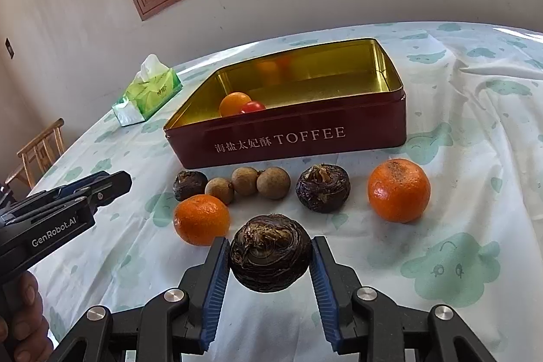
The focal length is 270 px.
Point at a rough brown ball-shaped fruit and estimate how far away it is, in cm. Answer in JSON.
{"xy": [271, 252], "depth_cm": 10.6}
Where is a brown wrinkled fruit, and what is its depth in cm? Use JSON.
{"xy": [324, 187], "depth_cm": 17.4}
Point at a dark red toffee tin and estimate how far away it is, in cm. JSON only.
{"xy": [326, 78], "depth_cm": 35.0}
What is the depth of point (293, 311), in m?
0.135
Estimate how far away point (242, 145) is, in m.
0.246
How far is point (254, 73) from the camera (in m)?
0.375
